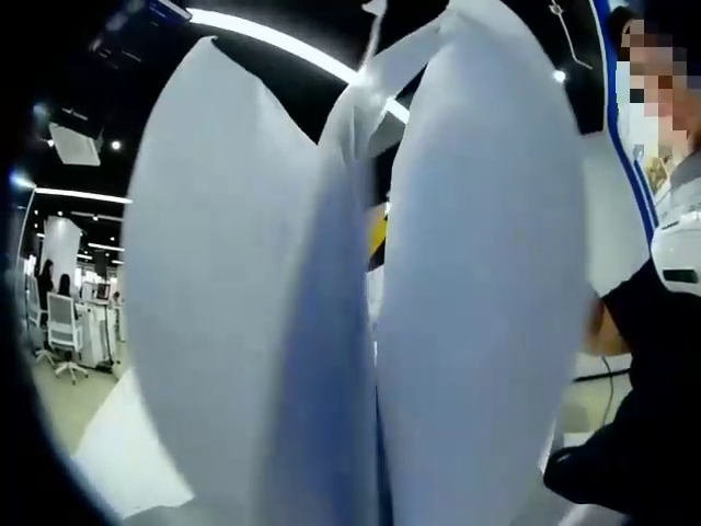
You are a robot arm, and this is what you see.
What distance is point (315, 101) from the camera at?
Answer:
Around 1.92m
